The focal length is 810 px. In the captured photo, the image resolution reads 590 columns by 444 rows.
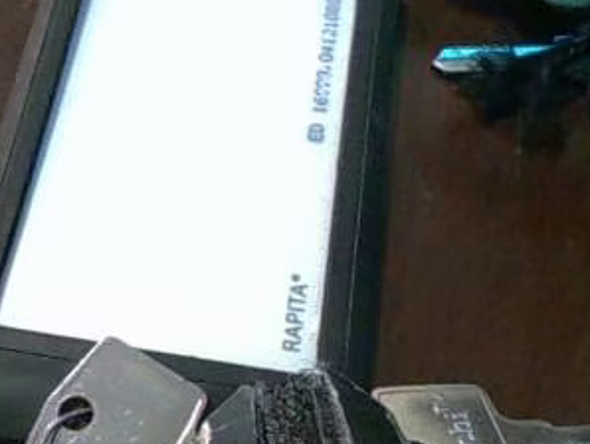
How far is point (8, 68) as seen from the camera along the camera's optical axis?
14.9 cm

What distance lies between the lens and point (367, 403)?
9.0 centimetres

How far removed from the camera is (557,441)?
12.3 centimetres

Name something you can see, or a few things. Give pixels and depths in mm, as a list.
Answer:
- black card holder [169, 175]: 137 mm

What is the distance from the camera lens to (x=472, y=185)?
149mm

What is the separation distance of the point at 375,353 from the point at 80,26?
8.1 centimetres

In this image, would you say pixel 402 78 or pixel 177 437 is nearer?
pixel 177 437

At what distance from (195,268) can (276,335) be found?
17mm

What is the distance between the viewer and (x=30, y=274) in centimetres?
12.4

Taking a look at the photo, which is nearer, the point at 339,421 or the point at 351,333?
the point at 339,421

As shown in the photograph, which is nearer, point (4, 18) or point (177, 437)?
point (177, 437)

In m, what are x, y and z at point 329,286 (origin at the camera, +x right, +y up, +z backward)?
(0.005, -0.010, -0.130)

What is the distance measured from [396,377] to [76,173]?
62mm

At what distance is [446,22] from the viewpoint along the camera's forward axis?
0.166 meters

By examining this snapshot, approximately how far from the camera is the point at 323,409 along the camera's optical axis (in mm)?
88

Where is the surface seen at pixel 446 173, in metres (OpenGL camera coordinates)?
(0.026, 0.008, -0.149)

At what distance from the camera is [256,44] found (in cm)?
15.3

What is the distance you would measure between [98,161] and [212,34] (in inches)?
1.36
